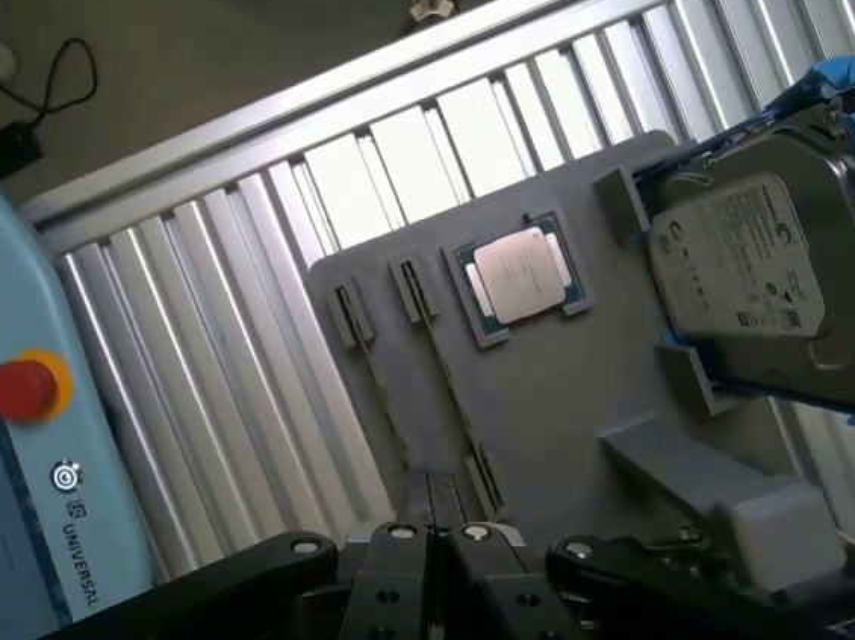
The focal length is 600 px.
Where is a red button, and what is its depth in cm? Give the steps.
Position in the image: (20, 388)
Edge pixels: (20, 360), (20, 419)
Size in the image = 419 - 360 = 59 px
Actual size ≈ 2.9 cm
Depth = focal length × actual size / size in the image = 600 × 2.9 / 59 = 29.5 cm
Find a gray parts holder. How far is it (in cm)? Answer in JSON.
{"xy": [774, 527], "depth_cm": 18.3}
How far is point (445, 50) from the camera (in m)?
0.332
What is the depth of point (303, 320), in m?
0.341
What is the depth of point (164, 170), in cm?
34.7
